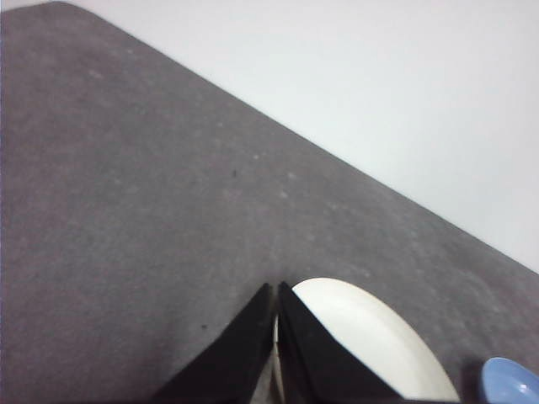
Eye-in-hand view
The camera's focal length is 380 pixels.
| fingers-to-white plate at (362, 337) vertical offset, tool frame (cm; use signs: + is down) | 19 |
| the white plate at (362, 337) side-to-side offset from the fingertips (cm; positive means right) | 9 |
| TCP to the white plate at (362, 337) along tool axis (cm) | 21 |
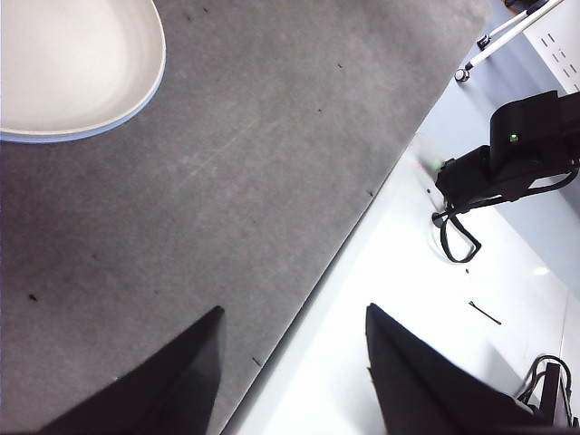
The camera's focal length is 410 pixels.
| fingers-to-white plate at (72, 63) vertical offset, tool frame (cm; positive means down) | -7 |
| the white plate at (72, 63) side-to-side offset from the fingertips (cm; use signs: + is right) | -16 |
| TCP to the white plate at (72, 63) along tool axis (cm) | 21 |
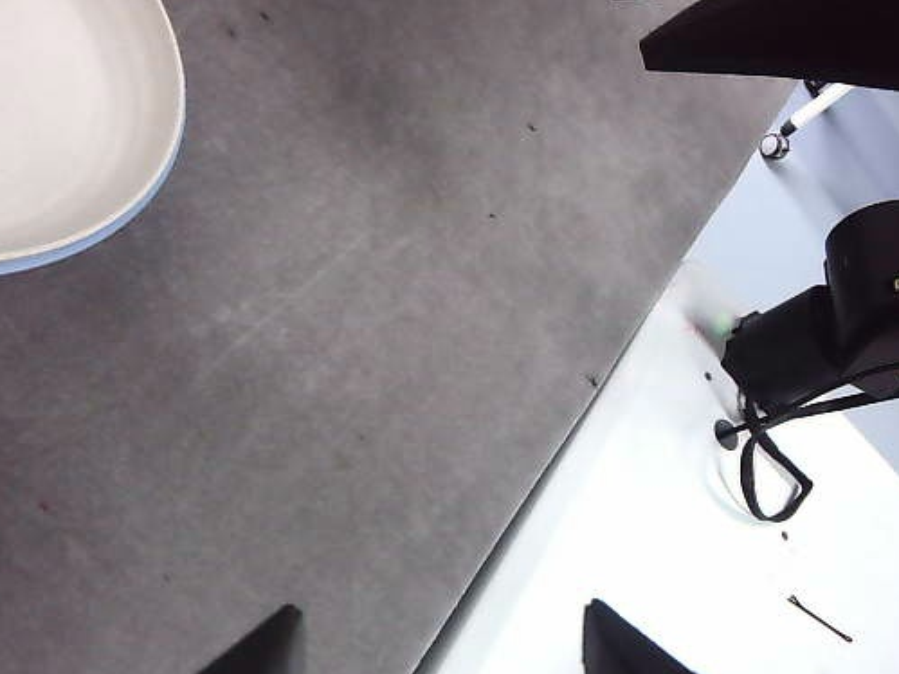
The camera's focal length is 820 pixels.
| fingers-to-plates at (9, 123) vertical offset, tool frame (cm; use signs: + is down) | -7 |
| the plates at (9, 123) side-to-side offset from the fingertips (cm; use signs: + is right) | -16 |
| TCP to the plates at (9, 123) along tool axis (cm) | 21 |
